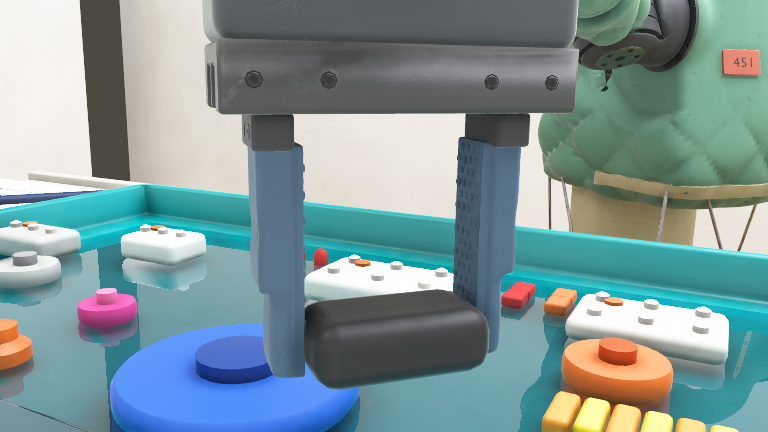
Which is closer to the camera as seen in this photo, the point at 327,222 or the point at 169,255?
the point at 169,255

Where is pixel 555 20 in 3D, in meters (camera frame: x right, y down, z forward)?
(0.052, -0.059, 0.209)

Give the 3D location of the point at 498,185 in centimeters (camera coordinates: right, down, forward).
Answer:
(3.8, -1.0, 22.8)

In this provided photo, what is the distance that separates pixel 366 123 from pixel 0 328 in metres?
2.305

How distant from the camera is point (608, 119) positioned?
125.5 cm

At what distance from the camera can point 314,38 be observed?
0.189m

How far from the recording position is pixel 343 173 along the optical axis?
2.834 metres

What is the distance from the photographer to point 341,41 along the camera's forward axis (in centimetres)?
19.2

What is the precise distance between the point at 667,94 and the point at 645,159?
0.113 m

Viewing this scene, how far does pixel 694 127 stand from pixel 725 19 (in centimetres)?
18.3

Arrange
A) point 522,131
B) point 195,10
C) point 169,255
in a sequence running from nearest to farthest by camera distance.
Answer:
1. point 522,131
2. point 169,255
3. point 195,10

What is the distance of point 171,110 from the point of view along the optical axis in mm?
3193

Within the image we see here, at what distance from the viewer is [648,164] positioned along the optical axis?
3.851ft

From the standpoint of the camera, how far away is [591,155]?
1290 mm

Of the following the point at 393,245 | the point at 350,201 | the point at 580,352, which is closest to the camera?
the point at 580,352

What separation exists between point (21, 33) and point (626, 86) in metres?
2.350

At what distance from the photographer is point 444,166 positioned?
262.7 centimetres

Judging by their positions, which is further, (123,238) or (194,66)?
(194,66)

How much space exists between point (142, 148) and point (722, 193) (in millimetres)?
2785

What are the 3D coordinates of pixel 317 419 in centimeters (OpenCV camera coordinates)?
(-3.9, 11.9, 40.2)

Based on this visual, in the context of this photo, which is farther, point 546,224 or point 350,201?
point 350,201

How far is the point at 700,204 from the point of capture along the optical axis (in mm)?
1188

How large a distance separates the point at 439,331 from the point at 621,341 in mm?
309
